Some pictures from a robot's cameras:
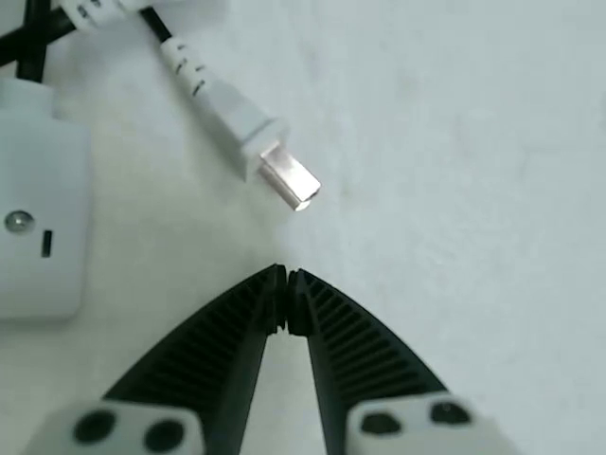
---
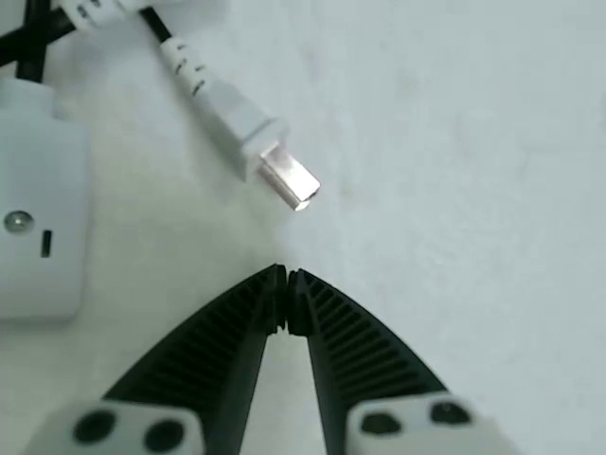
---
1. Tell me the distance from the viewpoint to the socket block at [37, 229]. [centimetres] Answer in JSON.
{"estimate_cm": 10}
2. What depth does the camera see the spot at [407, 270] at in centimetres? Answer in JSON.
{"estimate_cm": 13}
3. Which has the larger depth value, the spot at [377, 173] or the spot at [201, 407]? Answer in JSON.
{"estimate": "spot at [377, 173]"}
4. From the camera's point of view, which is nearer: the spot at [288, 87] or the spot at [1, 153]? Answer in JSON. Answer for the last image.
{"estimate": "spot at [1, 153]"}
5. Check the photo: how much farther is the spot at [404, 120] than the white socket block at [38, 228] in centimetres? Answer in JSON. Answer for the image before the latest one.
{"estimate_cm": 2}
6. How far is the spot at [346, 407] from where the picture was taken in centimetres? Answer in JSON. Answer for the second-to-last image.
{"estimate_cm": 8}
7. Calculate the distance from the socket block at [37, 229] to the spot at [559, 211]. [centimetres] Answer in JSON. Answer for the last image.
{"estimate_cm": 14}
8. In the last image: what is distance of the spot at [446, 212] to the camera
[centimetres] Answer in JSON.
{"estimate_cm": 13}
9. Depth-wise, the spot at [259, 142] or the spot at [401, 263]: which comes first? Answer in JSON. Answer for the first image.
{"estimate": "spot at [259, 142]"}
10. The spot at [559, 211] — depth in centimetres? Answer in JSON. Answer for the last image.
{"estimate_cm": 13}
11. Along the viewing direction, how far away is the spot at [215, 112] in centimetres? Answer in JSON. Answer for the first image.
{"estimate_cm": 10}
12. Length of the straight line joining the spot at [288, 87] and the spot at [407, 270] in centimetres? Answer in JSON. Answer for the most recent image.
{"estimate_cm": 6}
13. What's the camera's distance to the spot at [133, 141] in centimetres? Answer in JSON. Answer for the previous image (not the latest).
{"estimate_cm": 12}
